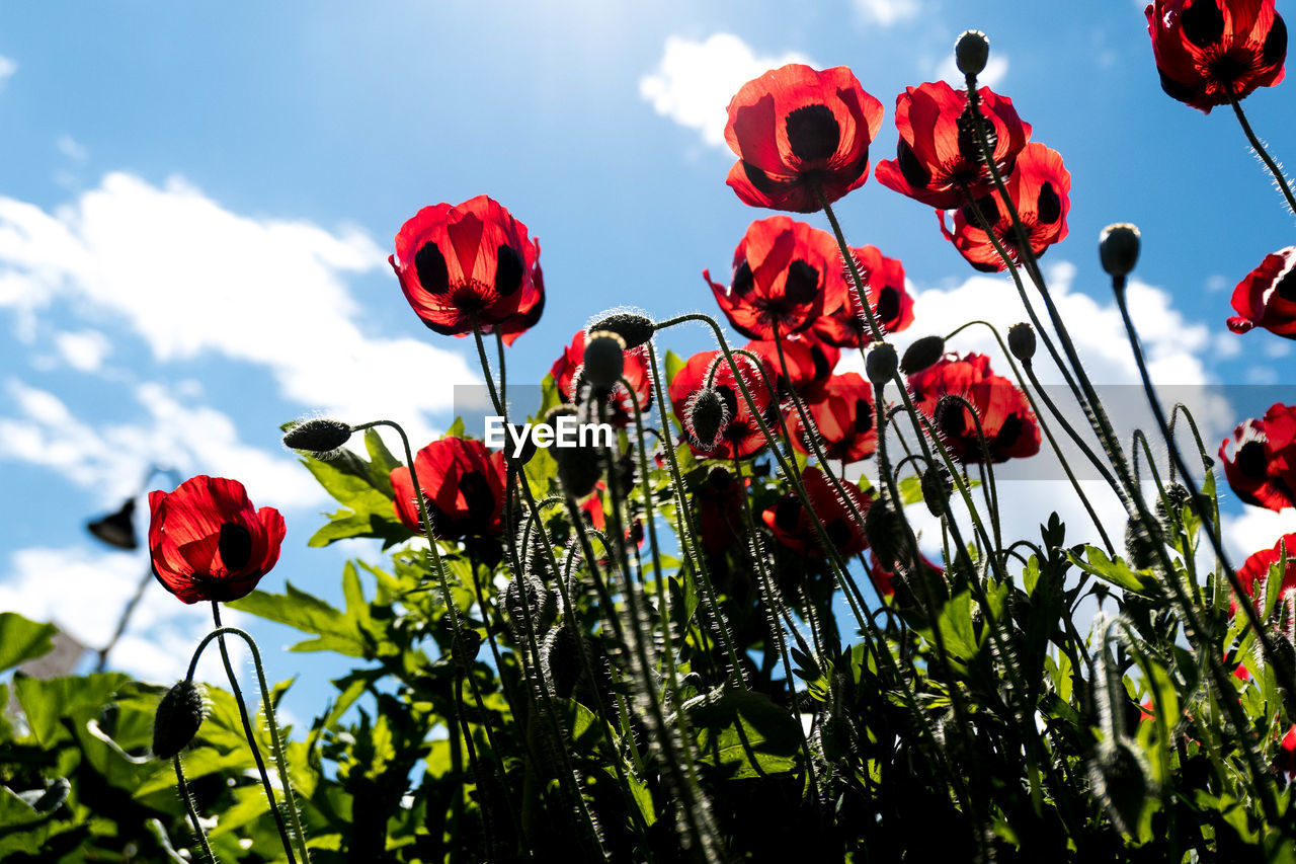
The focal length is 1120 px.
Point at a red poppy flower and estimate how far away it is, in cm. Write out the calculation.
Pixel: (800, 137)
Edges: (729, 184), (867, 93)
Span in pixels = √((867 − 729)² + (184 − 93)²) = 165 px
Actual span ≈ 7.1 cm
Depth = focal length × actual span ÷ span in pixels = 1120 × 7.1 ÷ 165 = 48.2 cm
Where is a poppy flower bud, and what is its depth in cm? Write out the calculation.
Pixel: (1120, 782)
Edges: (1111, 742), (1130, 830)
Span in pixels = √((1130 − 1111)² + (830 − 742)²) = 90 px
Actual span ≈ 2.1 cm
Depth = focal length × actual span ÷ span in pixels = 1120 × 2.1 ÷ 90 = 26.1 cm
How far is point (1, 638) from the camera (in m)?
0.592
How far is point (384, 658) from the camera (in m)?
0.676
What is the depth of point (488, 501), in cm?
53.5
